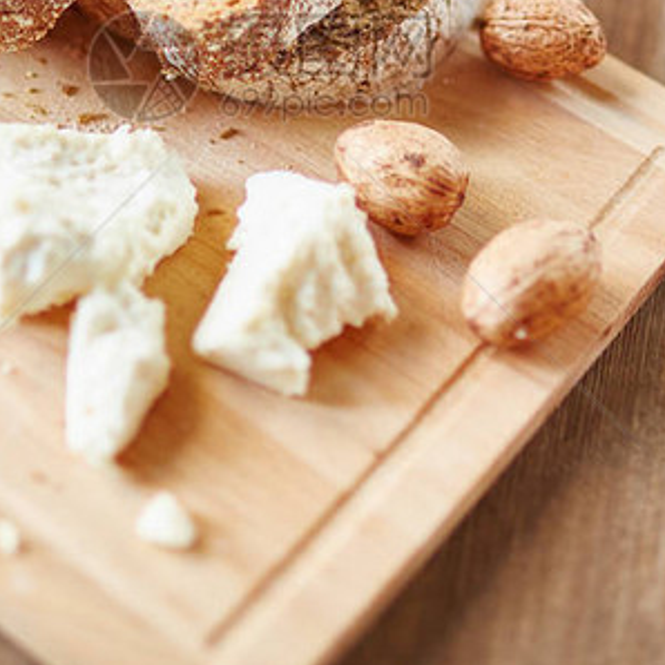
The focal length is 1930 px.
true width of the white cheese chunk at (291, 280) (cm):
4.5
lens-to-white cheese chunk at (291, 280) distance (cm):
48.7
